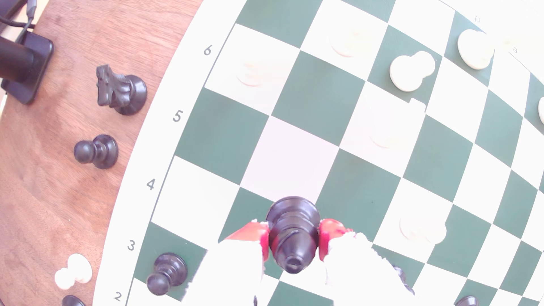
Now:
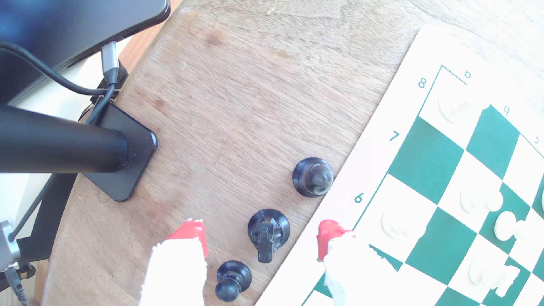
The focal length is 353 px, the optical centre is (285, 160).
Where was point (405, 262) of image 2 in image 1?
[273, 114]
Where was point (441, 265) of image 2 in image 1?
[325, 118]
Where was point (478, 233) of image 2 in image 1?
[370, 80]
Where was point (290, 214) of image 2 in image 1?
[146, 77]
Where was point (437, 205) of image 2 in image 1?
[303, 48]
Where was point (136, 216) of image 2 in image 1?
[37, 115]
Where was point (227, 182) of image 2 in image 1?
[98, 63]
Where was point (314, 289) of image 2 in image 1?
[175, 153]
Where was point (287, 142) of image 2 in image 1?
[144, 17]
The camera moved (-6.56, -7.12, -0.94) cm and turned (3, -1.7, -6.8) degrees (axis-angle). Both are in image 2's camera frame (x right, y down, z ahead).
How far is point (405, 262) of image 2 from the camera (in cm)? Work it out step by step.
Same point in image 1: (273, 114)
Lens distortion: too large to triangulate
Depth ≈ 17.9 cm
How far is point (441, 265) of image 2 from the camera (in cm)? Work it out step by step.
Same point in image 1: (325, 118)
Lens distortion: too large to triangulate
Depth ≈ 17.9 cm
